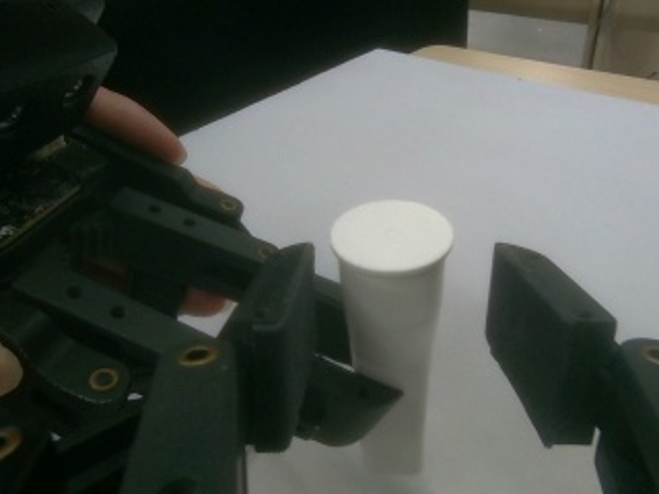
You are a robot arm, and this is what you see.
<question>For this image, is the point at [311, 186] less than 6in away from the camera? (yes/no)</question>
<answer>no</answer>
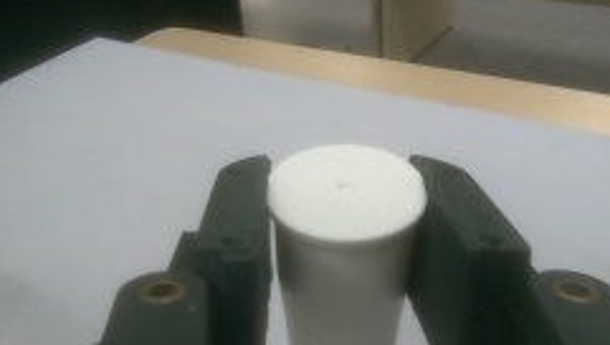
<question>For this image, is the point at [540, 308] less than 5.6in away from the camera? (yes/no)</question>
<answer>yes</answer>
